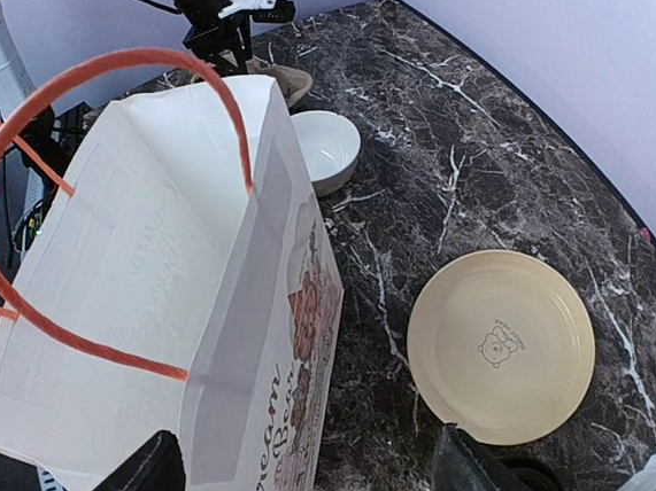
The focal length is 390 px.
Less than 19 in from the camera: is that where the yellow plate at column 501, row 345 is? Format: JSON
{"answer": true}
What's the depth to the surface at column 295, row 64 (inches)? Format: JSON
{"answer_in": 25.1}
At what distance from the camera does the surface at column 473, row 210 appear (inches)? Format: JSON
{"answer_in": 17.8}
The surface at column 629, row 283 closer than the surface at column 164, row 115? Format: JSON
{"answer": false}
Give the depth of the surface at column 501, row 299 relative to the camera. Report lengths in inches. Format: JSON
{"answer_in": 15.2}
